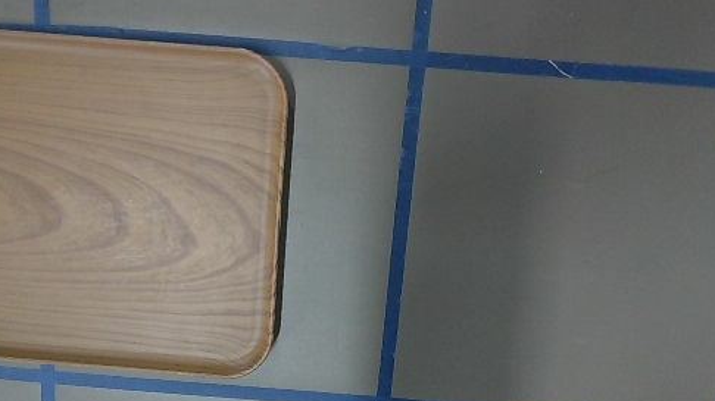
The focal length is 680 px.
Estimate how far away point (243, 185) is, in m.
0.459
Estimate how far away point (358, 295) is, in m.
0.475
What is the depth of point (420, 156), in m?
0.453
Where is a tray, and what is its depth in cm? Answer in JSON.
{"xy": [58, 196], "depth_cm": 46.4}
